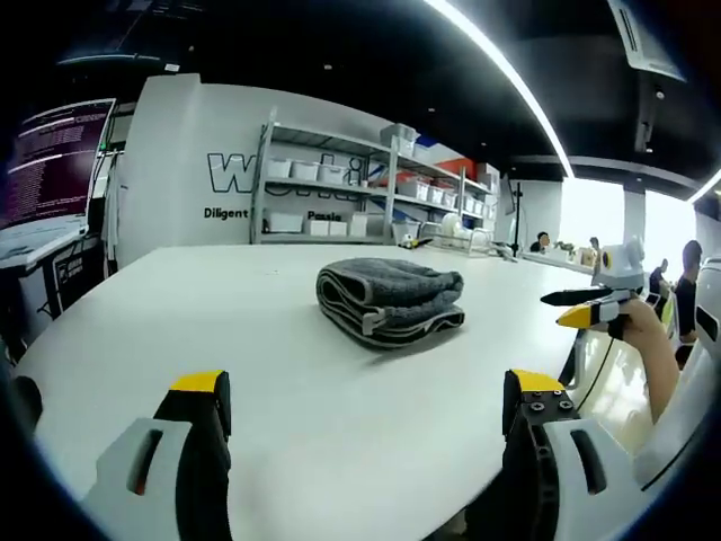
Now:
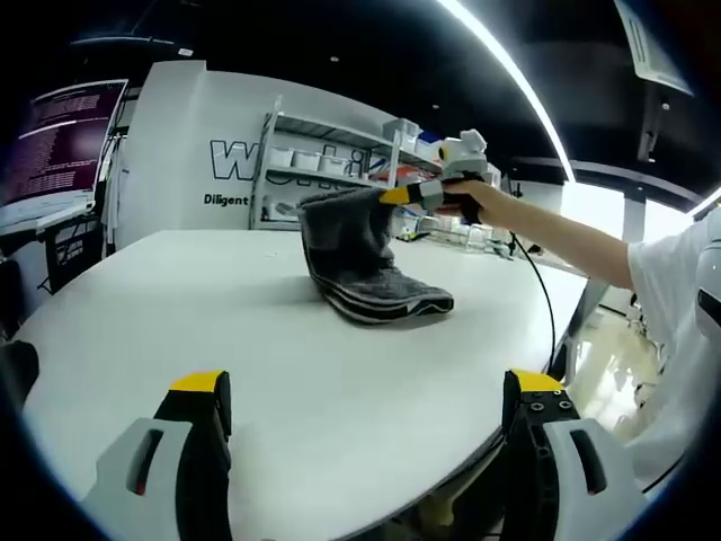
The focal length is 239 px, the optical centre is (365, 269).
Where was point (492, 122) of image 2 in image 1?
[489, 122]
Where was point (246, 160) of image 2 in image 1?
[244, 172]
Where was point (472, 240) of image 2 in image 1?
[475, 244]
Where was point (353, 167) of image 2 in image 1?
[351, 175]
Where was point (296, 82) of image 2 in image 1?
[291, 92]
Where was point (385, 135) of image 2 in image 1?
[383, 141]
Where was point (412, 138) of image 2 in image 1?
[410, 142]
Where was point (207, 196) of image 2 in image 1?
[207, 210]
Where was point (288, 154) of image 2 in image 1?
[286, 165]
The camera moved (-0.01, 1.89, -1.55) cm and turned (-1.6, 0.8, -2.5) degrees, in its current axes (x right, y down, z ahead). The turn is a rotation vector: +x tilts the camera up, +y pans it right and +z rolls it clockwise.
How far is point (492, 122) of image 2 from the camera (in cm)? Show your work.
Same point in image 1: (489, 122)
Lens distortion: too large to triangulate
Depth by eye ≈ 305.7 cm
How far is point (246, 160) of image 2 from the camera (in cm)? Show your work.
Same point in image 1: (244, 172)
Lens distortion: too large to triangulate
Depth by eye ≈ 229.3 cm
